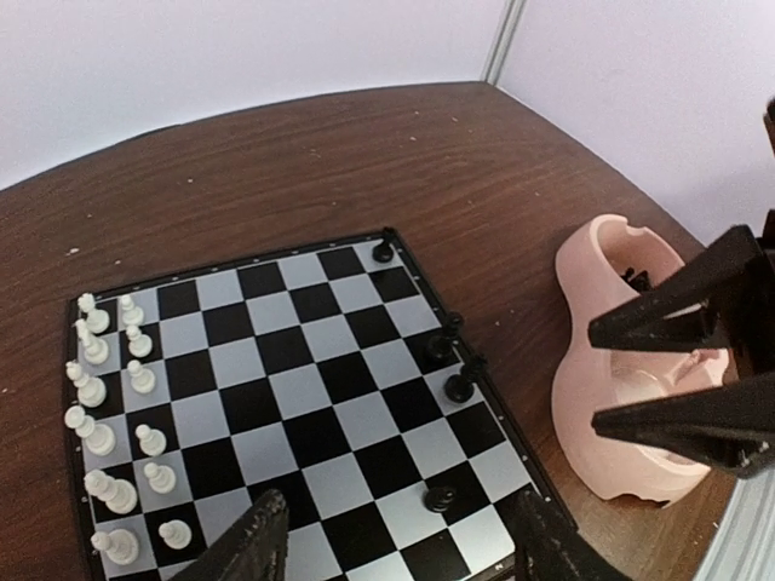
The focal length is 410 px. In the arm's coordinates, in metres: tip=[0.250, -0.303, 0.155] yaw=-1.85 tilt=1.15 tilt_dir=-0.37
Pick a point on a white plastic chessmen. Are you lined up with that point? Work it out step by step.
White plastic chessmen: pixel (98, 436)
Going straight down, the gripper lands at: (356, 558)
Error right in the image: about -0.154 m
Error up in the image: about 0.040 m
Image right, in the arm's axes = (cos(yaw), sin(yaw)) = (cos(-1.85), sin(-1.85)) = (-0.276, -0.961)
Image up, in the arm's axes = (-sin(yaw), cos(yaw)) = (0.961, -0.276)
Move = error right * image right + error up * image up = -0.154 * (-0.276, -0.961) + 0.040 * (0.961, -0.276) = (0.081, 0.137) m
New position = tip + move = (0.250, -0.303) + (0.081, 0.137) = (0.331, -0.166) m
Distance to move = sqrt(0.081^2 + 0.137^2) = 0.159 m
Lined up (within 0.02 m)? 0.159 >= 0.02, so no
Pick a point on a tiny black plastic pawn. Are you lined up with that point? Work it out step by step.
Tiny black plastic pawn: pixel (383, 253)
Going straight down, the gripper lands at: (356, 558)
Error right in the image: about 0.007 m
Error up in the image: about 0.220 m
Image right, in the arm's axes = (cos(yaw), sin(yaw)) = (cos(-1.85), sin(-1.85)) = (-0.276, -0.961)
Image up, in the arm's axes = (-sin(yaw), cos(yaw)) = (0.961, -0.276)
Move = error right * image right + error up * image up = 0.007 * (-0.276, -0.961) + 0.220 * (0.961, -0.276) = (0.209, -0.067) m
New position = tip + move = (0.250, -0.303) + (0.209, -0.067) = (0.459, -0.370) m
Distance to move = sqrt(0.209^2 + (-0.067)^2) = 0.219 m
Lined up (within 0.02 m)? 0.219 >= 0.02, so no
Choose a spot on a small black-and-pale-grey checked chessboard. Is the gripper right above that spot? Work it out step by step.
Small black-and-pale-grey checked chessboard: pixel (299, 386)
Going straight down, the gripper lands at: (356, 558)
Error right in the image: about -0.041 m
Error up in the image: about 0.100 m
Image right, in the arm's axes = (cos(yaw), sin(yaw)) = (cos(-1.85), sin(-1.85)) = (-0.276, -0.961)
Image up, in the arm's axes = (-sin(yaw), cos(yaw)) = (0.961, -0.276)
Move = error right * image right + error up * image up = -0.041 * (-0.276, -0.961) + 0.100 * (0.961, -0.276) = (0.107, 0.012) m
New position = tip + move = (0.250, -0.303) + (0.107, 0.012) = (0.357, -0.291) m
Distance to move = sqrt(0.107^2 + 0.012^2) = 0.108 m
Lined up (within 0.02 m)? 0.108 >= 0.02, so no
